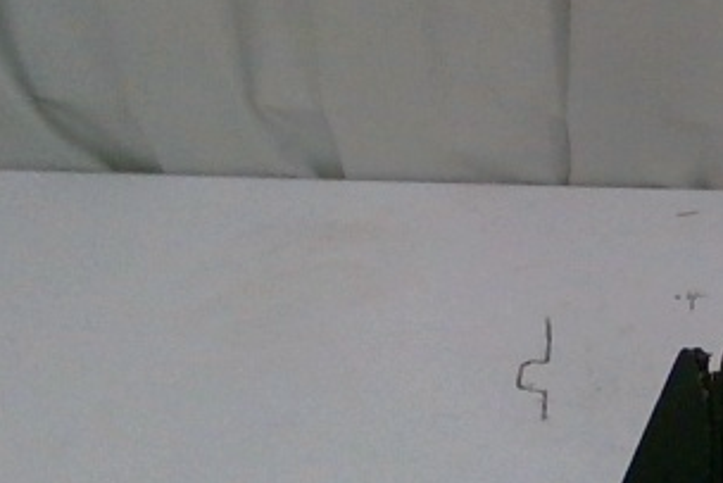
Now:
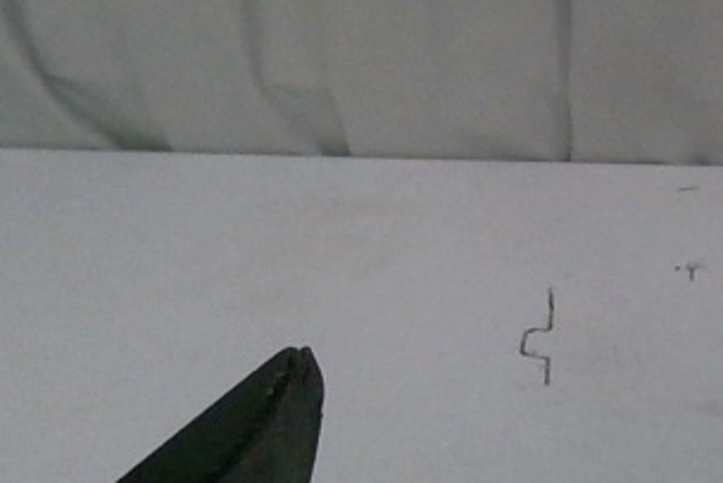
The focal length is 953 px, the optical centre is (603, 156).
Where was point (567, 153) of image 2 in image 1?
[565, 177]
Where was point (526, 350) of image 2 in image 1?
[523, 384]
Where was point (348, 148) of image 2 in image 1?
[343, 171]
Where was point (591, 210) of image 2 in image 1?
[589, 236]
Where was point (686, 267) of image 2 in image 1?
[686, 296]
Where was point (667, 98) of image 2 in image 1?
[667, 122]
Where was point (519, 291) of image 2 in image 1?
[516, 321]
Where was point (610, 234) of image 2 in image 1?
[608, 261]
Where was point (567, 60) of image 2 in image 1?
[565, 84]
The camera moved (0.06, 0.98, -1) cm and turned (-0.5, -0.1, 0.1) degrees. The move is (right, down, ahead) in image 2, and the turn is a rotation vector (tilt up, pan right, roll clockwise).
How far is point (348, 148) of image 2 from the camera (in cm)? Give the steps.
Same point in image 1: (343, 171)
Lens distortion: small
Without the rotation = (343, 171) rotated by (0.5, 0.1, -0.1) degrees = (345, 163)
Disparity in y = 163 - 148 = 15 px
Pixels from centre = 163 - 156 = 7 px
Depth = (focal length · move down - pixels from centre · move ahead) / disparity = (953 · 0.98 - 7 · (-1)) / 15 = (933.94 - (-7)) / 15 = 940.94 / 15 = 62.7 cm
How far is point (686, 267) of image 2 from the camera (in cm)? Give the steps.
Same point in image 1: (686, 296)
Lens distortion: small
Without the rotation = (686, 296) rotated by (0.5, 0.1, -0.1) degrees = (688, 287)
Disparity in y = 287 - 267 = 20 px
Pixels from centre = 287 - 156 = 131 px
Depth = (focal length · move down - pixels from centre · move ahead) / disparity = (953 · 0.98 - 131 · (-1)) / 20 = (933.94 - (-131)) / 20 = 1064.94 / 20 = 53.2 cm
